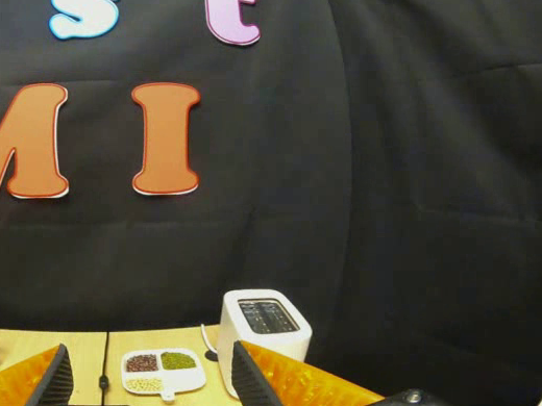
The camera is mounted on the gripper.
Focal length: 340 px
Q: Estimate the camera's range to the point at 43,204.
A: about 62.0 cm
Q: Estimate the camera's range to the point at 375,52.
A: about 87.3 cm
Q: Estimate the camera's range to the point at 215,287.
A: about 82.0 cm
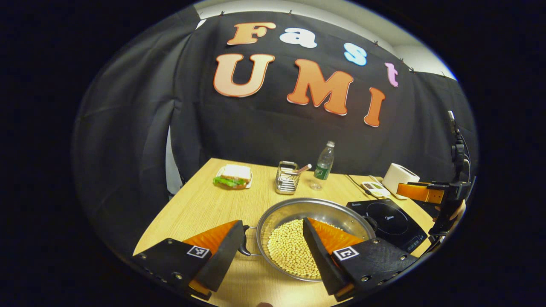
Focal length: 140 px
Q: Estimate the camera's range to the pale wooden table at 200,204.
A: about 33.1 cm
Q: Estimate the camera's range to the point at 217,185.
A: about 44.7 cm
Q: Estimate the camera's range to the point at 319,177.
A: about 53.2 cm
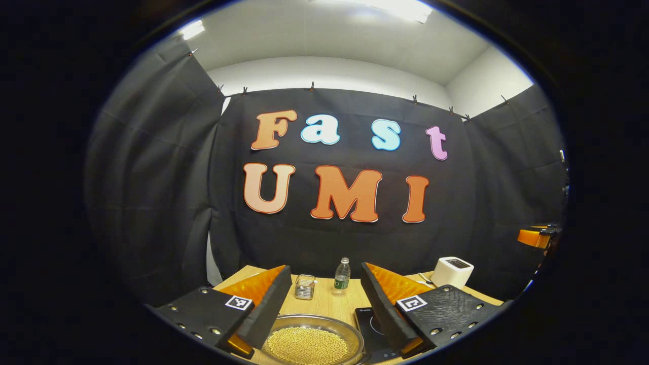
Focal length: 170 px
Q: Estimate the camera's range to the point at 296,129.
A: about 88.5 cm
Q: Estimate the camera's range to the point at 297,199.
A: about 87.2 cm
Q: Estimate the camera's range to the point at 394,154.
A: about 84.2 cm
